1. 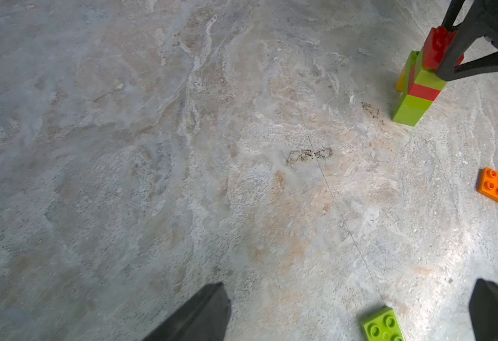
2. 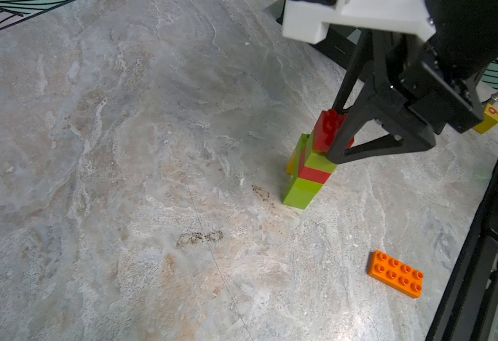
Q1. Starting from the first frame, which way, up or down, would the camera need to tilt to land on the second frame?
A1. up

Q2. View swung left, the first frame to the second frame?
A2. no

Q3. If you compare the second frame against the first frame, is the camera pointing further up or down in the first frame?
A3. down

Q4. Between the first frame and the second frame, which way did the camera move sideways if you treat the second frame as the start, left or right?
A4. left

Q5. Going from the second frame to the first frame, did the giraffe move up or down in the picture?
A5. up

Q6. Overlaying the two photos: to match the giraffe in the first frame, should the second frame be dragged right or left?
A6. right

